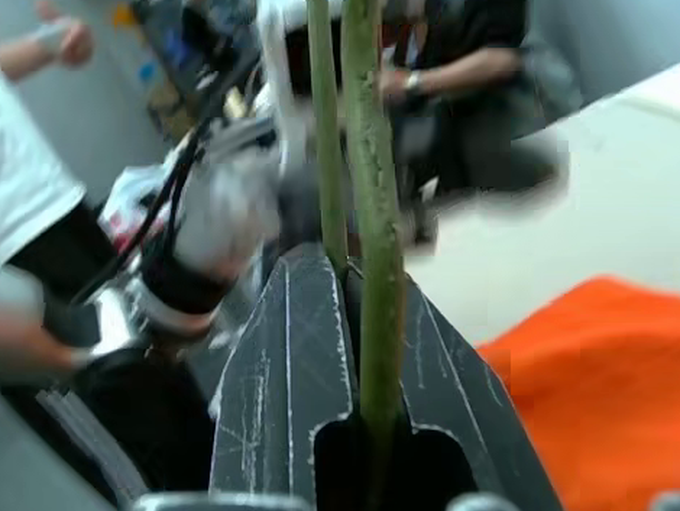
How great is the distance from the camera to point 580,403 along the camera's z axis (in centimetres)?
30.2

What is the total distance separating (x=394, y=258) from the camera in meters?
0.063

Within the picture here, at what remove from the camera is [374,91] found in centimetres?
6.4

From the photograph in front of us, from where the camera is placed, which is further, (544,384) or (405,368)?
(544,384)

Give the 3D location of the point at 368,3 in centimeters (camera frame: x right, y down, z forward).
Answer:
(0.3, -2.8, 6.3)

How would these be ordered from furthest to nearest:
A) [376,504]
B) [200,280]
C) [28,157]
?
[28,157], [200,280], [376,504]

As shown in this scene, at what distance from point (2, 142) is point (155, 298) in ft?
2.432

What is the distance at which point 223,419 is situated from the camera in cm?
6.1

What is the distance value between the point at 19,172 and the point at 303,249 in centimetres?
99.2

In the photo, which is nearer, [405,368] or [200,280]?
[405,368]

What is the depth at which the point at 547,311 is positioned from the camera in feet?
1.209

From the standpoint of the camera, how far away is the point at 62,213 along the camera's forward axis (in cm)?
94.6

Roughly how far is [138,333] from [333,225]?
12.04 inches

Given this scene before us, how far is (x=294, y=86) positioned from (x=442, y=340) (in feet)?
0.568

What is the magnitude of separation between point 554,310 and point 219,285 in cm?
20.8

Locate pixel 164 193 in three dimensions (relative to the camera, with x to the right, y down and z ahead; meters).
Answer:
(-0.099, -0.035, 0.313)

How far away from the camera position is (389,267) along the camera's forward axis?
0.063 metres

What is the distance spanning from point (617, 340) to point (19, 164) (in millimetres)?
935

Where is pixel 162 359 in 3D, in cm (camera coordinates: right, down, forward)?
(-11.7, 6.9, 37.0)

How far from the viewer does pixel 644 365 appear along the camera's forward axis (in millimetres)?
302

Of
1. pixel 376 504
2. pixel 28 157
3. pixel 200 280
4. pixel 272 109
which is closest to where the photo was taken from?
pixel 376 504

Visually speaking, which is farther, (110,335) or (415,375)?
(110,335)

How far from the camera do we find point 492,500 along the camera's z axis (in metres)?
0.056
